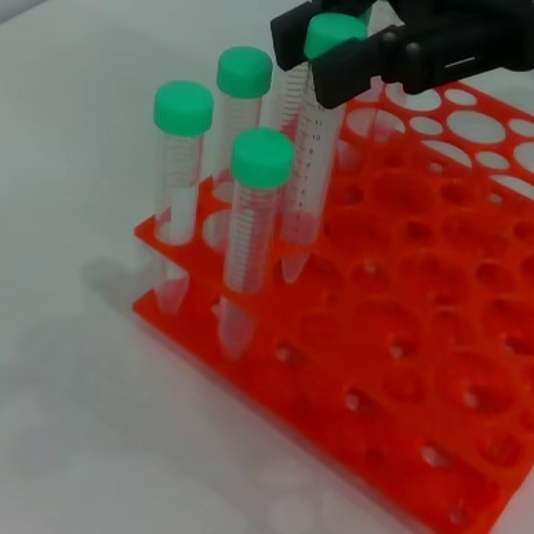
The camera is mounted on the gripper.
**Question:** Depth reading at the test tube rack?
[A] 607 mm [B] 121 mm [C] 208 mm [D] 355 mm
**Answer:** [D]

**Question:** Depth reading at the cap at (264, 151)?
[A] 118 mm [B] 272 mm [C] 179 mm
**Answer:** [B]

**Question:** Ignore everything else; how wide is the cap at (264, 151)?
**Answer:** 20 mm

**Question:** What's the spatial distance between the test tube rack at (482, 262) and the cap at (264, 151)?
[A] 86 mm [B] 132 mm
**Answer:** [B]

